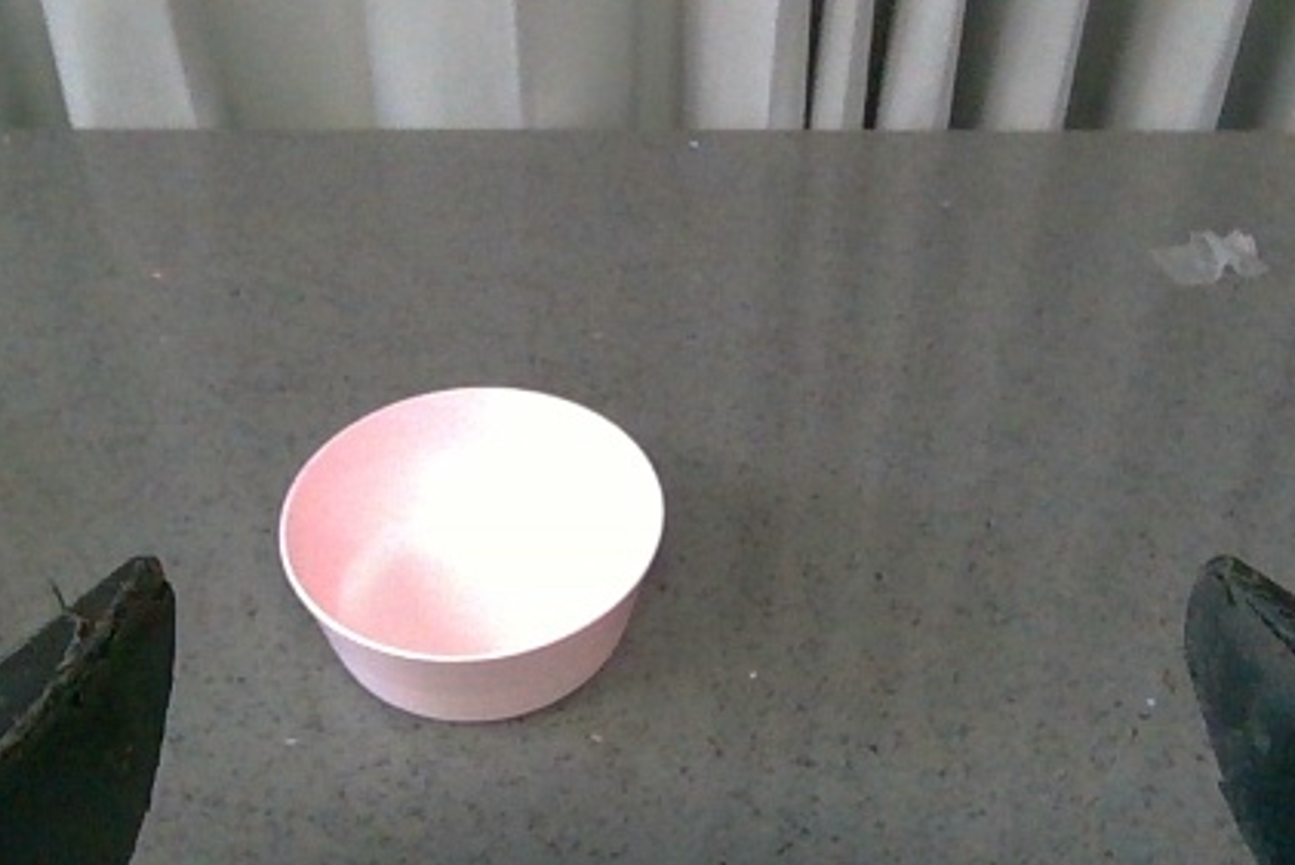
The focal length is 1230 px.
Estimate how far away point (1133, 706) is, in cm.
37.5
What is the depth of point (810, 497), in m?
0.456
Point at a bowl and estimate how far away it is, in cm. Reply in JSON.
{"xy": [472, 531], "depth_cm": 43.9}
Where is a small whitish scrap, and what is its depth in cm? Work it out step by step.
Position in the image: (1198, 263)
Edge pixels: (1155, 258), (1259, 258)
Span in pixels = 1259 - 1155 = 104 px
Physical span: about 5.2 cm
Depth = focal length * physical span / span in pixels = 1230 * 5.2 / 104 = 61.5 cm
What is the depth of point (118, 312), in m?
0.559
